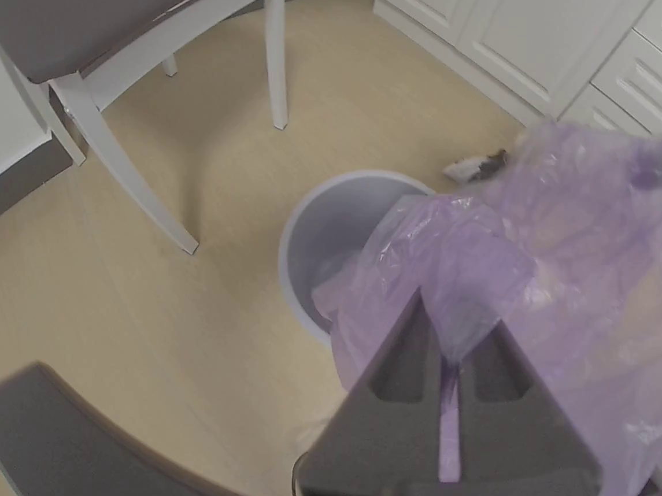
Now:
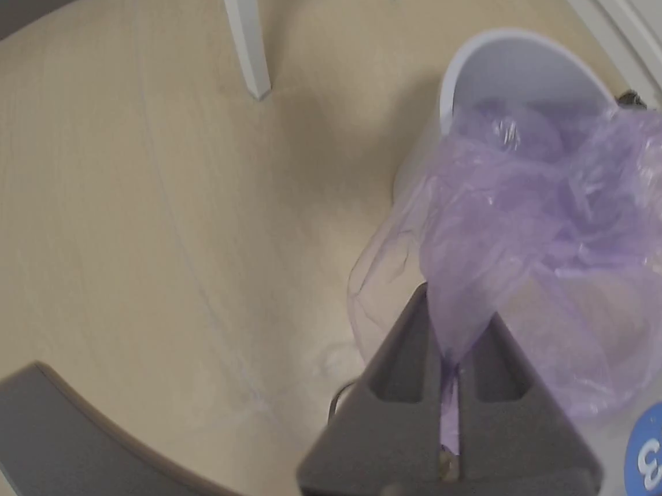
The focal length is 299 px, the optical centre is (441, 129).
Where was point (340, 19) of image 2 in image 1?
[240, 165]
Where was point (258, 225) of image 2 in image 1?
[216, 352]
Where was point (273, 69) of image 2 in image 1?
[197, 226]
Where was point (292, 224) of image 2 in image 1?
[240, 345]
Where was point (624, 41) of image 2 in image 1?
[506, 89]
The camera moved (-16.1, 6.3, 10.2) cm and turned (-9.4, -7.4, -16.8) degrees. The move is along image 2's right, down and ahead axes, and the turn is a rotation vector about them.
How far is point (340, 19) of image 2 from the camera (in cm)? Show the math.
Same point in image 1: (240, 165)
Lens distortion: too large to triangulate
Depth by eye: about 50.5 cm
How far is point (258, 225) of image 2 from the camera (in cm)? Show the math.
Same point in image 1: (216, 352)
Lens distortion: too large to triangulate
Depth by eye: about 32.8 cm
